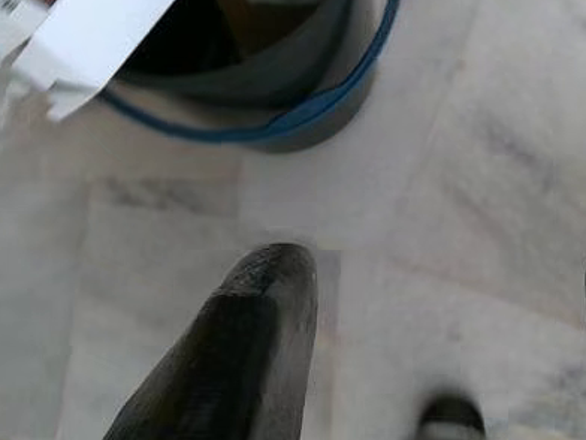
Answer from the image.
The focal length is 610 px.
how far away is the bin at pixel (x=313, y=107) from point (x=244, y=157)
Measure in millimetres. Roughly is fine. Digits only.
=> 206
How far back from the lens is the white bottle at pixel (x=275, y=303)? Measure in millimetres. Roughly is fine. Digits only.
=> can't see any white bottle
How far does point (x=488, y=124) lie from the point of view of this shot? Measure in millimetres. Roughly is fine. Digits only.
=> 692
